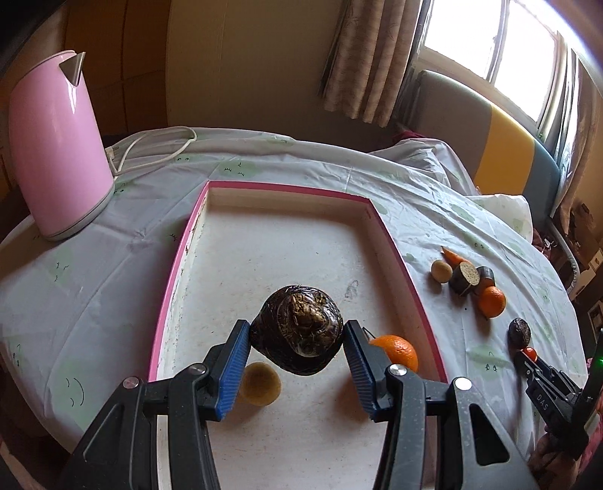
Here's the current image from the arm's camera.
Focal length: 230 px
**Can you tell how far the mandarin at (396,351) is from the camera (cm)? Number only.**
12.7

**gripper aperture needed for the dark wrinkled fruit at (298,329) (cm)? Number only.**
4.5

**dist the pink-rimmed tray at (389,243) to the small tan fruit at (260,383) (cm)? Number only.**
17.4

**Please tell me whether the dark wrinkled fruit at (298,329) or the carrot at (452,256) is farther from the camera.**
carrot

